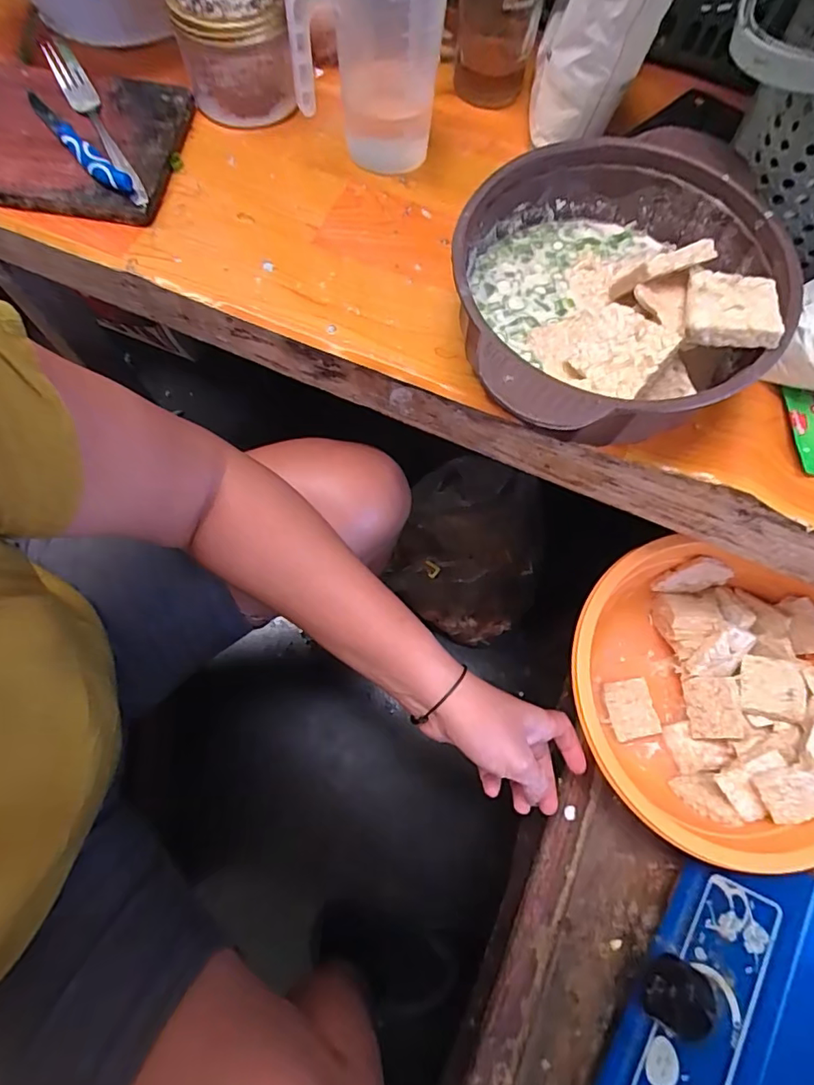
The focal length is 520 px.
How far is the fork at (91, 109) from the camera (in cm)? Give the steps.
Edge pixels: (49, 38), (145, 207)
True size ≈ 16.0 cm
Size in pixels = √((145 - 49)² + (207 - 38)²) = 194 px
Distance from the camera = focal length · true size / size in pixels = 520 · 16.0 / 194 = 42.9 cm
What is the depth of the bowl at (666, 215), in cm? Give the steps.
Edge pixels: (455, 288), (802, 288)
True size ≈ 23.2 cm
Size in pixels = 802 - 455 = 347 px
Distance from the camera = focal length · true size / size in pixels = 520 · 23.2 / 347 = 34.8 cm
